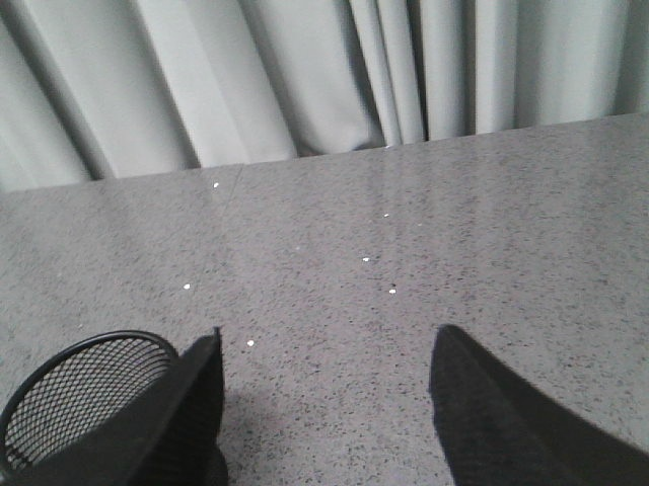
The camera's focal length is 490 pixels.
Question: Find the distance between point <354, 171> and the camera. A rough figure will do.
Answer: about 23 in

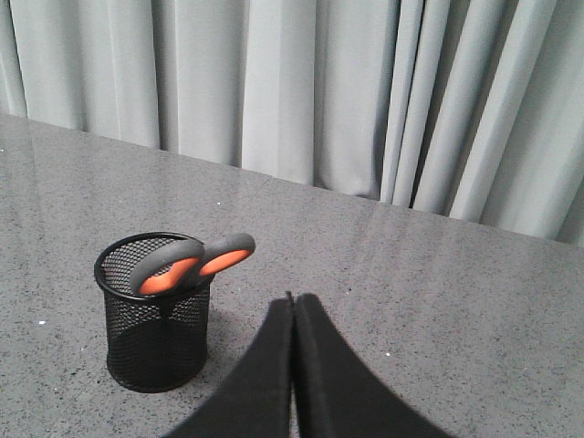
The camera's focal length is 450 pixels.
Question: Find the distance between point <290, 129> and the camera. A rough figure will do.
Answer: about 28 in

